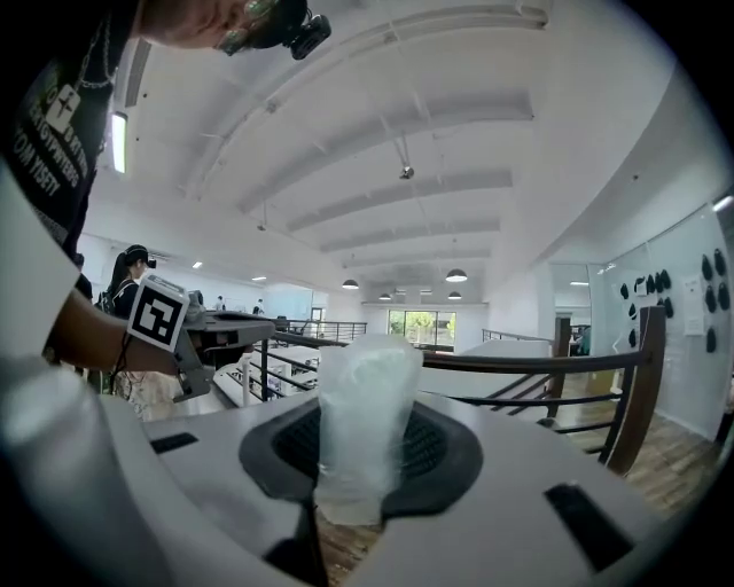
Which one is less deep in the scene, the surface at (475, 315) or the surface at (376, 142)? The surface at (376, 142) is closest.
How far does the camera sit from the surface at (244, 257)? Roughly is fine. I'd estimate 4.2m.
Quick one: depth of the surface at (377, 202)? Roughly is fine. 3.4m or so.
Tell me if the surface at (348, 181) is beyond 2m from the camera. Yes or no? yes
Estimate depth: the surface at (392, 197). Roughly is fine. Its depth is about 3.2m.
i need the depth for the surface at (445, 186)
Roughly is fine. Somewhere near 2.8m.
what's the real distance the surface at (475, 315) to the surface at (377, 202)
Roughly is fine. They're about 5.4m apart.
